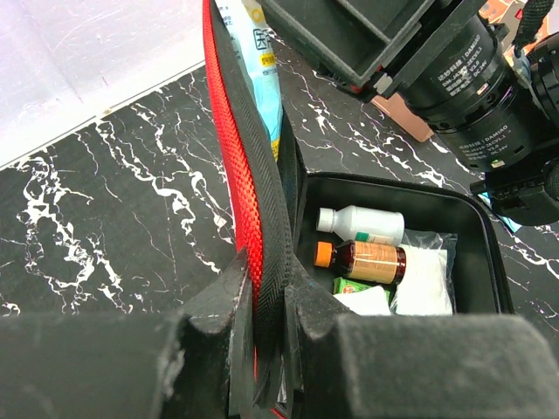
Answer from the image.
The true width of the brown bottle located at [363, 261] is 41 mm.
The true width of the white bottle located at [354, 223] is 39 mm.
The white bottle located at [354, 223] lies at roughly 406 mm from the camera.
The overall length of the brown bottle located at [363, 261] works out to 101 mm.
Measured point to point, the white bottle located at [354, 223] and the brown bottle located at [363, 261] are 49 mm apart.
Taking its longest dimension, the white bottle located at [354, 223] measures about 100 mm.
